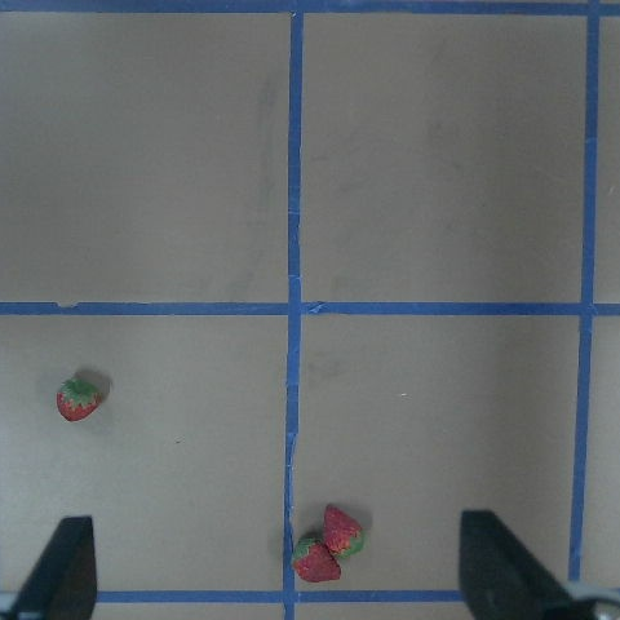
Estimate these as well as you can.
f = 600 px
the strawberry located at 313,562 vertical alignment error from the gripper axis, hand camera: 6.6 inches down.
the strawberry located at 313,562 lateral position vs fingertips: 2.0 inches to the right.
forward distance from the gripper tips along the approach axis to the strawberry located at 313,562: 11.4 inches.
